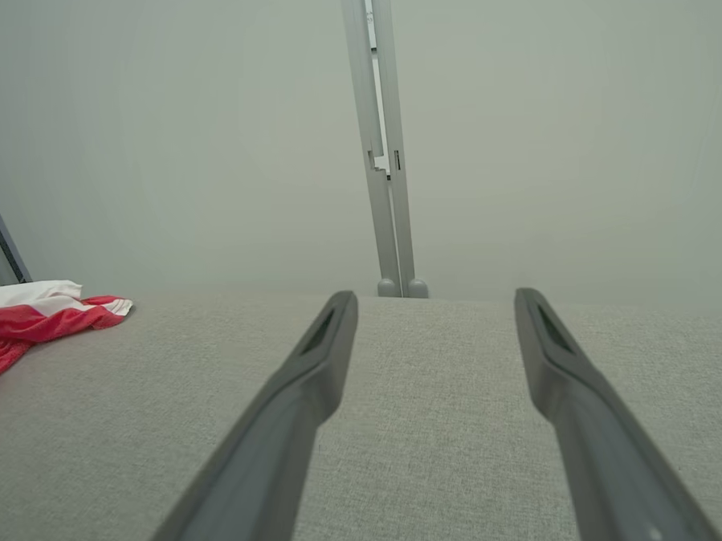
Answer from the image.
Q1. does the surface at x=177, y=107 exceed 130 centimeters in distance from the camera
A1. nope

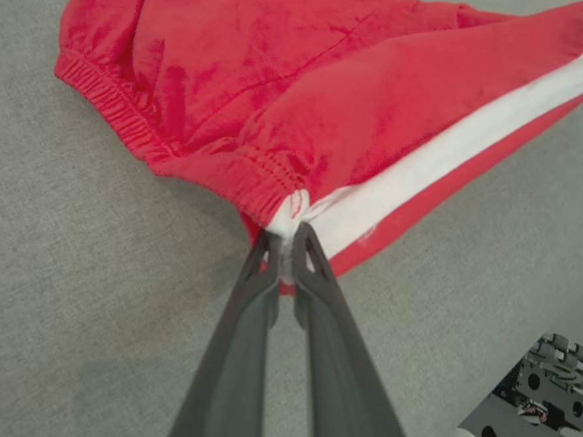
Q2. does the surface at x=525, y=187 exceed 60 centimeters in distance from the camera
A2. nope

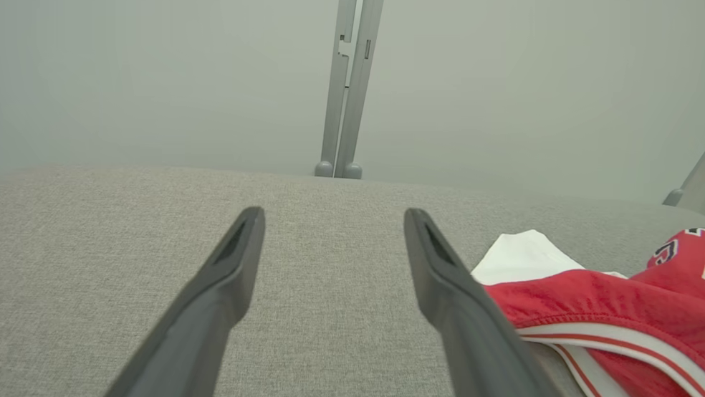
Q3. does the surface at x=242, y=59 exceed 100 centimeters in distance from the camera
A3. nope

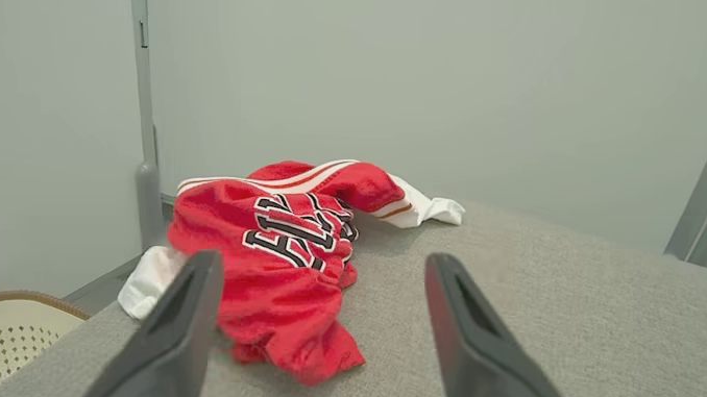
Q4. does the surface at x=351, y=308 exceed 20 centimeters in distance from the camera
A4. yep

